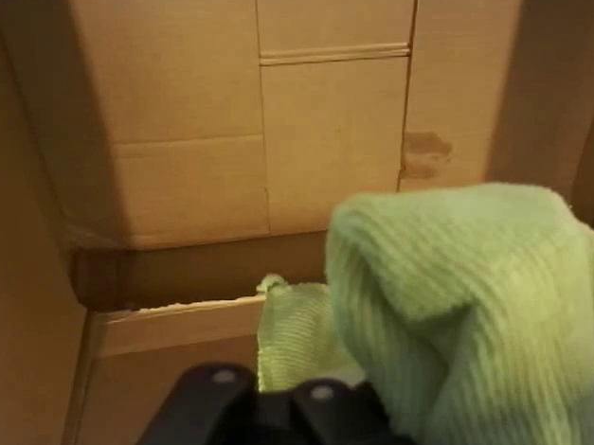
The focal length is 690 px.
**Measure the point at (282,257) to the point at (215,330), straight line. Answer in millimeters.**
94 mm

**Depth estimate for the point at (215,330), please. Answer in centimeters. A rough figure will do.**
57 cm

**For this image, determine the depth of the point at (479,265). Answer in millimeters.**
115 mm

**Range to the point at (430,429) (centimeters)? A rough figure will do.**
10 cm

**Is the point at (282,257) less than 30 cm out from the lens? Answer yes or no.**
No

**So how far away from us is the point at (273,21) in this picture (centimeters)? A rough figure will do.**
49 cm

